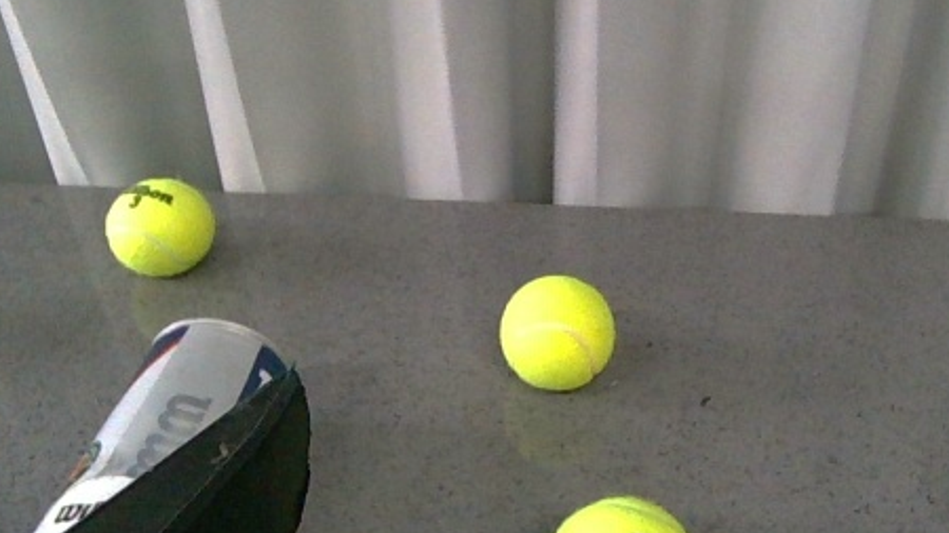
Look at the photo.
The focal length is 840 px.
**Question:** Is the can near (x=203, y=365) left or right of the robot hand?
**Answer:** left

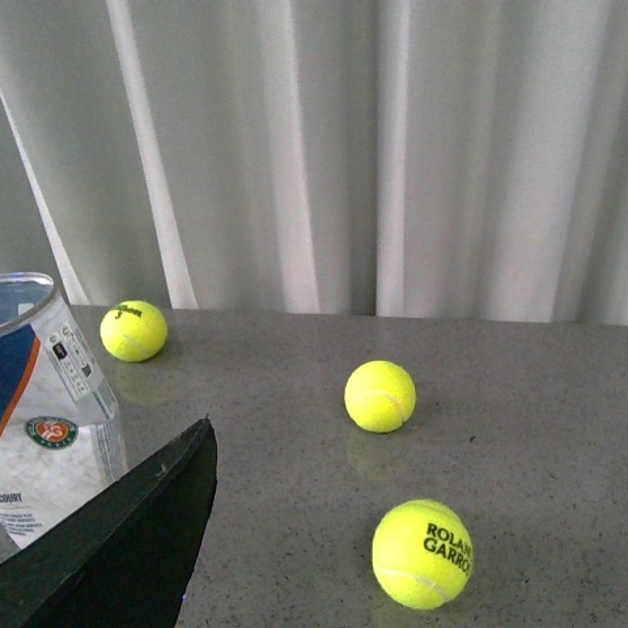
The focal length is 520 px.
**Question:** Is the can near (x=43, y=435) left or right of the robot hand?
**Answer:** left

